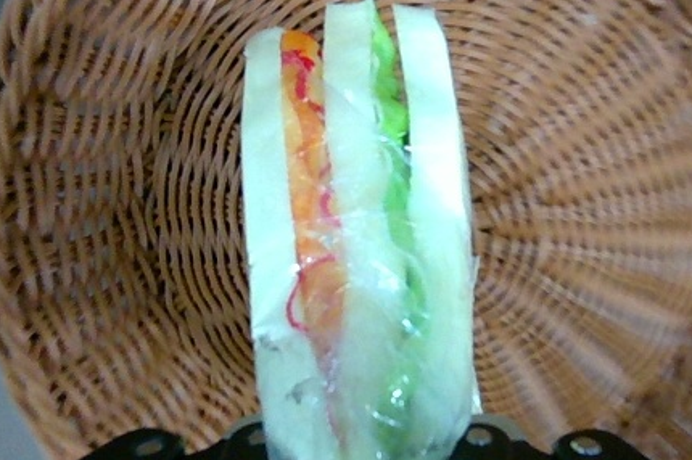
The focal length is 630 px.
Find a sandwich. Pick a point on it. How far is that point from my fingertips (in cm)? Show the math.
Where the fingertips would meet: at (387, 386), depth ~ 16.3 cm
Sandwich: at (358, 229), depth ~ 11.9 cm
Ahead = object depth - fingertip depth = 11.9 - 16.3 = -4.4 cm
Right of the fingertips ~ -0.2 cm
Down from the fingertips ~ -4.4 cm
Distance = sqrt(ahead**2 + right**2 + down**2) = sqrt((-4.4)**2 + (-0.2)**2 + (-4.4)**2) = 6.2 cm
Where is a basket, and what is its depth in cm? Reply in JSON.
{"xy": [655, 115], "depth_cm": 22.1}
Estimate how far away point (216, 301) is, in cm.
24.0
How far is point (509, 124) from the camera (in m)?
0.223
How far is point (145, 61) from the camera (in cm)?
21.7
